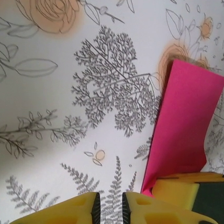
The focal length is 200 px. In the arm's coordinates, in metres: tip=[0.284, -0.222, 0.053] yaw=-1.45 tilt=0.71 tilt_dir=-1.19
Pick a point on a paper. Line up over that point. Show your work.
Paper: at (184, 120)
Going straight down, the gripper lands at: (68, 168)
Offset right in the image ≈ 0.118 m
Offset up in the image ≈ 0.010 m
Image right, in the arm's axes = (cos(yaw), sin(yaw)) = (cos(-1.45), sin(-1.45)) = (0.121, -0.993)
Image up, in the arm's axes = (-sin(yaw), cos(yaw)) = (0.993, 0.121)
Move = offset right × image right + offset up × image up = 0.118 × (0.121, -0.993) + 0.010 × (0.993, 0.121) = (0.024, -0.116) m
Goal = tip + move = (0.284, -0.222) + (0.024, -0.116) = (0.308, -0.338) m
Length of the move = √(0.024² + (-0.116)²) = 0.118 m
Lined up before moving (within 0.02 m)? 0.118 ≥ 0.02, so no
